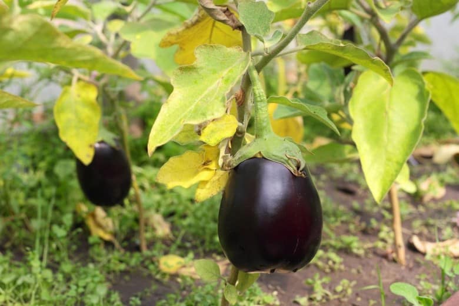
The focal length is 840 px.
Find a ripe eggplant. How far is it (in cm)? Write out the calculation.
Location: (269, 218)
Edge pixels: (255, 158), (282, 270)
Size in pixels = √((282 − 255)² + (270 − 158)²) = 115 px
Real size ≈ 11.5 cm
Depth = focal length × real size / size in pixels = 840 × 11.5 / 115 = 84.0 cm
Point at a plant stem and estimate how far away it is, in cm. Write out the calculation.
Location: (397, 225)
Edge pixels: (392, 184), (402, 265)
Size in pixels = √((402 − 392)² + (265 − 184)²) = 82 px
Real size ≈ 12.7 cm
Depth = focal length × real size / size in pixels = 840 × 12.7 / 82 = 130.1 cm
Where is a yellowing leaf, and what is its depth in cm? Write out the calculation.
Location: (199, 92)
Edge pixels: (148, 153), (238, 48)
Size in pixels = √((238 − 148)² + (153 − 48)²) = 138 px
Real size ≈ 13.3 cm
Depth = focal length × real size / size in pixels = 840 × 13.3 / 138 = 81.0 cm
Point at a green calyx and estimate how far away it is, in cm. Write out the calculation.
Location: (267, 137)
Edge pixels: (249, 66), (296, 175)
Size in pixels = √((296 − 249)² + (175 − 66)²) = 119 px
Real size ≈ 12.1 cm
Depth = focal length × real size / size in pixels = 840 × 12.1 / 119 = 85.4 cm
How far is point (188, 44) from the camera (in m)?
0.993
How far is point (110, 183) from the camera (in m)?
1.324
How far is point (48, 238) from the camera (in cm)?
147.8
